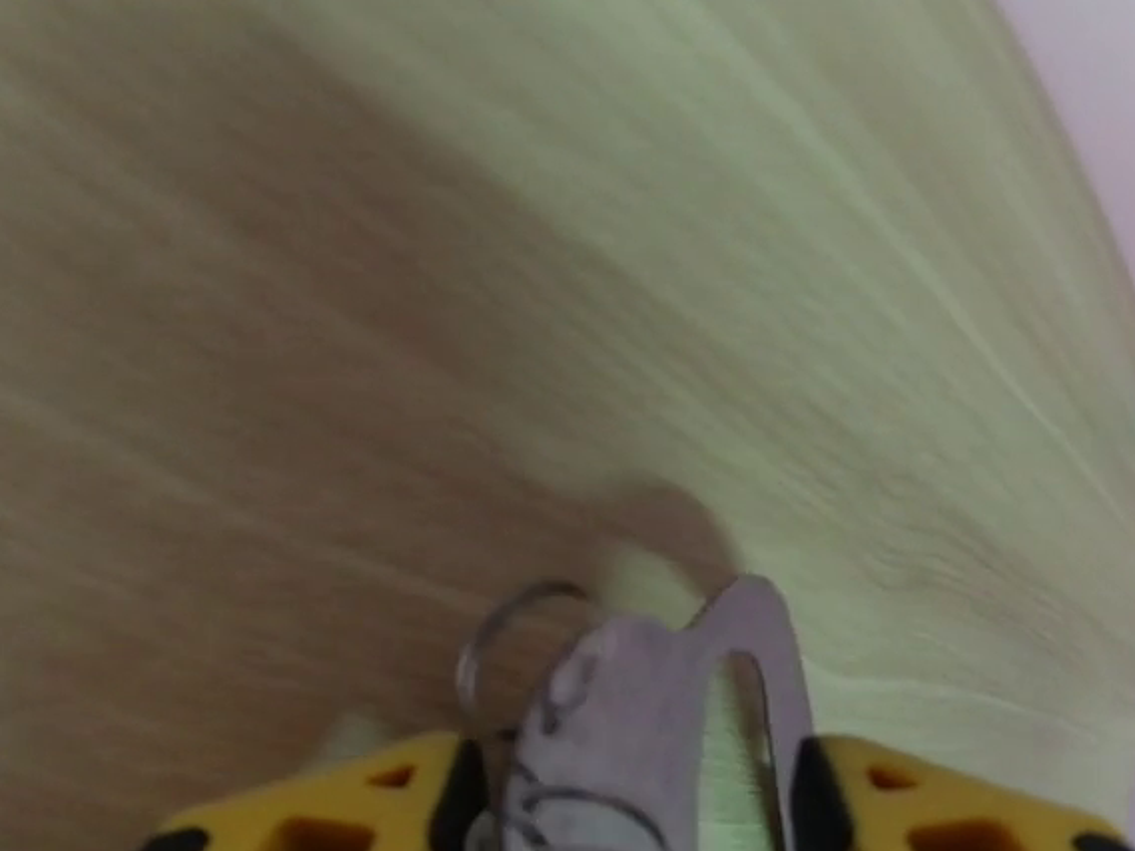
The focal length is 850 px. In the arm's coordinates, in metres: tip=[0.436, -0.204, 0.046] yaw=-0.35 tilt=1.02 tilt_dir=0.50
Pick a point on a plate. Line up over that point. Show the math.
Plate: pixel (621, 752)
Going straight down, the gripper lands at: (652, 770)
Offset right in the image ≈ -0.003 m
Offset up in the image ≈ 0.002 m
Image right, in the arm's axes = (cos(yaw), sin(yaw)) = (cos(-0.35), sin(-0.35)) = (0.939, -0.343)
Image up, in the arm's axes = (-sin(yaw), cos(yaw)) = (0.343, 0.939)
Move = offset right × image right + offset up × image up = -0.003 × (0.939, -0.343) + 0.002 × (0.343, 0.939) = (-0.002, 0.003) m
Target = tip + move = (0.436, -0.204) + (-0.002, 0.003) = (0.434, -0.201) m
Length of the move = √((-0.002)² + 0.003²) = 0.004 m
Lined up already (within 0.02 m)? 0.004 < 0.02, so yes
